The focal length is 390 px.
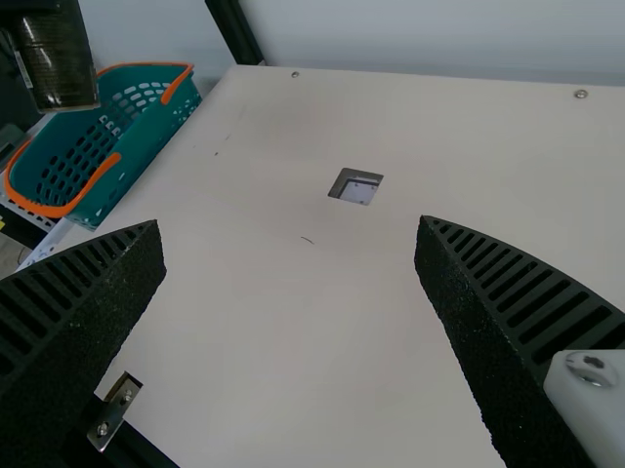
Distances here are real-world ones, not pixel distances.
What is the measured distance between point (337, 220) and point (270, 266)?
0.104 m

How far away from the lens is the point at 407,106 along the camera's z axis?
1.838 ft

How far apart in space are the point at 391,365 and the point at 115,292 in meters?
0.335

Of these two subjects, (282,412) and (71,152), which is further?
(71,152)

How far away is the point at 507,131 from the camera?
1.579 feet

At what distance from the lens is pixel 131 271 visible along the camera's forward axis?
0.099m

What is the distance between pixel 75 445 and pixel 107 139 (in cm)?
64.7

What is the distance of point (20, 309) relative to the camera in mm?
74

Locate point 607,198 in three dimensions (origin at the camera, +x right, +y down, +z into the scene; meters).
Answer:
(0.308, -0.037, 0.396)

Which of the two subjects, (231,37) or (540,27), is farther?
(231,37)

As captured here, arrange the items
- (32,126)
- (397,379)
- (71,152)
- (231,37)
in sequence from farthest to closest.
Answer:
(32,126)
(71,152)
(231,37)
(397,379)

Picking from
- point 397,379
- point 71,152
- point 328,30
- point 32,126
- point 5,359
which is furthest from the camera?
point 32,126

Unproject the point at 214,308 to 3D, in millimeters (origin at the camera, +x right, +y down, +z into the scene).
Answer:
(-124, 94, 480)

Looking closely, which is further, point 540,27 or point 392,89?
point 392,89

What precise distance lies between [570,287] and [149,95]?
0.972 m

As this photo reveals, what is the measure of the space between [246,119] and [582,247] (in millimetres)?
528

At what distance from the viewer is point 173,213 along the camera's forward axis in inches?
23.71

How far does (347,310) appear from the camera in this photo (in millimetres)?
424

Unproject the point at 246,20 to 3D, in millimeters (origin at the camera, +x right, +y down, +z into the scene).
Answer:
(-127, -406, 725)

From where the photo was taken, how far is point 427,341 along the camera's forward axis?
1.246 feet

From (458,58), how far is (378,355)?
0.467 m

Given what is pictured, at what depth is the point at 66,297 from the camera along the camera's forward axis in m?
0.080

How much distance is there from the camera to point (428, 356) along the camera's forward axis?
14.66 inches
